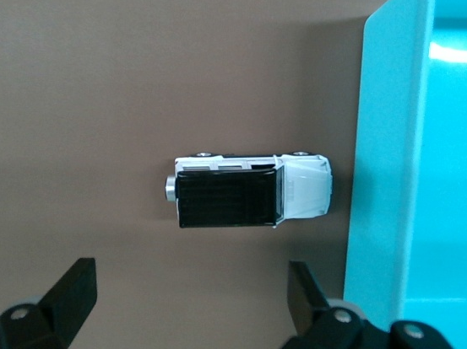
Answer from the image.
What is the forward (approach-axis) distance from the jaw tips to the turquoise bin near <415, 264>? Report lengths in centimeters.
About 12 cm
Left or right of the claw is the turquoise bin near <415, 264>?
Right
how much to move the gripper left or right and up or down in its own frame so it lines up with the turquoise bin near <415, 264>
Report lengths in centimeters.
19 cm to the right and 6 cm down
